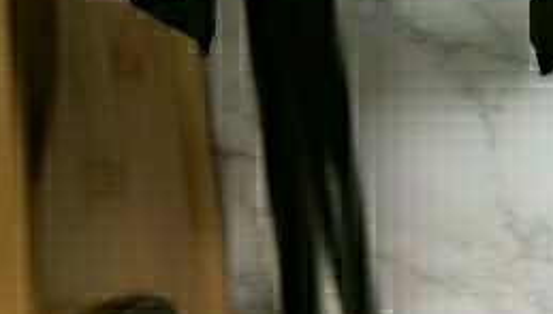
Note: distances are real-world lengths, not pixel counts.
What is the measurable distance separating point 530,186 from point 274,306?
0.10 meters

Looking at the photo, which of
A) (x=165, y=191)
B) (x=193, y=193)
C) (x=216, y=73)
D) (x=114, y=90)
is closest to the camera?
(x=114, y=90)

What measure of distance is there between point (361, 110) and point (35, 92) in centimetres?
13.4

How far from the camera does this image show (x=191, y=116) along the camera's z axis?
0.23 m

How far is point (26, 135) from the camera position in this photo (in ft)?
0.39

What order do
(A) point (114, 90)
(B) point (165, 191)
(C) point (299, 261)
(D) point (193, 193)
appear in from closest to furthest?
(C) point (299, 261) < (A) point (114, 90) < (B) point (165, 191) < (D) point (193, 193)

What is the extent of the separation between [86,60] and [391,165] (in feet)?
0.38

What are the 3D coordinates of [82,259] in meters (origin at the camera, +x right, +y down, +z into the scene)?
(-0.042, 0.022, 0.140)

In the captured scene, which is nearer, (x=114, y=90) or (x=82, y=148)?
(x=82, y=148)

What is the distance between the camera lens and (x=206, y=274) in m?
0.22

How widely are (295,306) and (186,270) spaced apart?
0.07 meters

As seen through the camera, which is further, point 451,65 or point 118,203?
point 451,65

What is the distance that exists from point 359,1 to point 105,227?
0.434ft

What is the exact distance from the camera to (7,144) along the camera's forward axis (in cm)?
11.3

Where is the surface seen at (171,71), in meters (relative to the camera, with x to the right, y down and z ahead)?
(-0.034, -0.028, 0.216)

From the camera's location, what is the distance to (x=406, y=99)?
0.23 meters

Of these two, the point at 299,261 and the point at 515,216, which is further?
the point at 515,216

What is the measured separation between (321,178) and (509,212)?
0.339 ft

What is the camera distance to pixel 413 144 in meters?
0.23

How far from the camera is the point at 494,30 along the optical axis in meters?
0.23

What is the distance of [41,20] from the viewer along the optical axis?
0.13 m

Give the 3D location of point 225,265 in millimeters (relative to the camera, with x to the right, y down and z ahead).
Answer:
(-18, 39, 233)

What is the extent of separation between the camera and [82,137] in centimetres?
14.9
